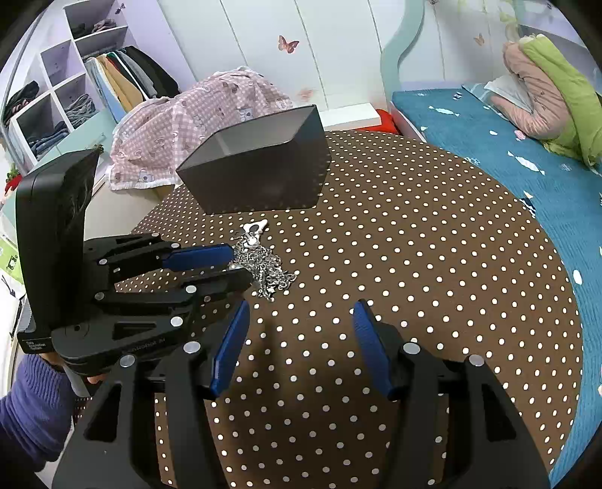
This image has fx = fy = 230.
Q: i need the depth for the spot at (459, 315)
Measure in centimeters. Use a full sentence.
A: From the lens, the spot at (459, 315) is about 11.0 centimeters away.
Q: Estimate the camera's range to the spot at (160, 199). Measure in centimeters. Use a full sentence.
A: The camera is separated from the spot at (160, 199) by 101.7 centimeters.
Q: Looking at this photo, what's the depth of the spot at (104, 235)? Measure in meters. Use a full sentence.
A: The distance from the camera to the spot at (104, 235) is 0.699 meters.
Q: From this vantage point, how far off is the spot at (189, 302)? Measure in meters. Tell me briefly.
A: The spot at (189, 302) sits 0.122 meters from the camera.
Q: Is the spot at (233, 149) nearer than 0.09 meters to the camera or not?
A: no
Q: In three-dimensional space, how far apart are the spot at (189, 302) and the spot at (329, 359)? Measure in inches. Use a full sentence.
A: The vector from the spot at (189, 302) to the spot at (329, 359) has a length of 3.5 inches.
